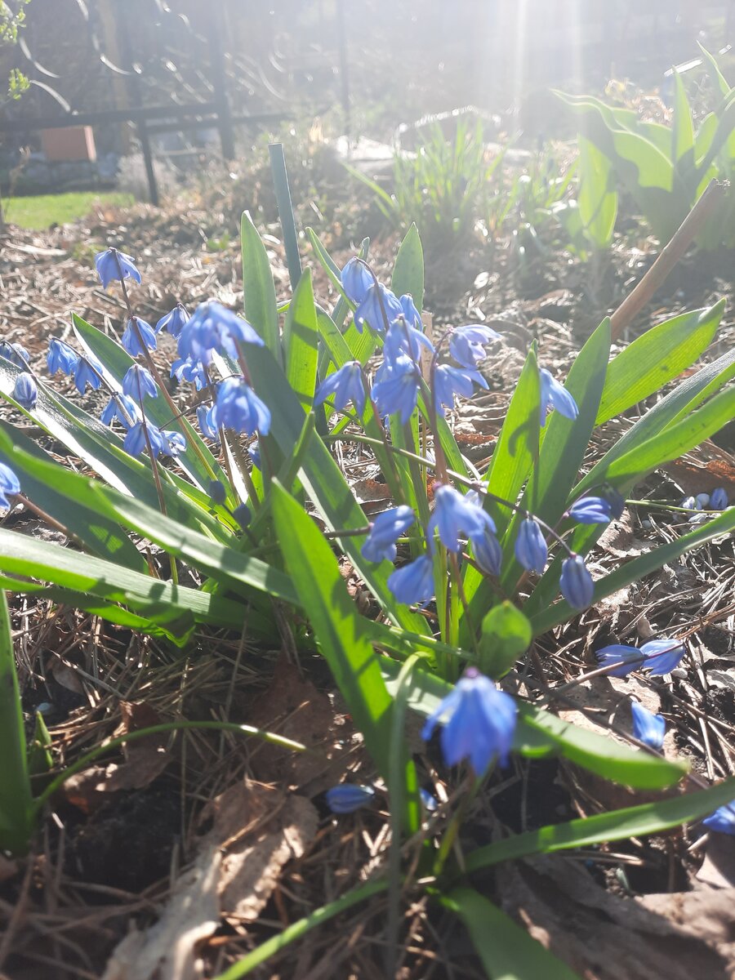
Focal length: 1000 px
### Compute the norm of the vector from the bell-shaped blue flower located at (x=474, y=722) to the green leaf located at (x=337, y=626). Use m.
0.045 m.

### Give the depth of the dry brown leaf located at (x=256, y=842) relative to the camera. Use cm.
21.9 cm.

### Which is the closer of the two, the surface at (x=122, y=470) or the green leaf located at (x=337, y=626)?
The green leaf located at (x=337, y=626).

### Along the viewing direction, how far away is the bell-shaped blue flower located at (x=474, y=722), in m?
0.164 m.

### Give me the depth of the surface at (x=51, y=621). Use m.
0.286 m.

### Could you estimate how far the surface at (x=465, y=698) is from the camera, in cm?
16.5 cm.

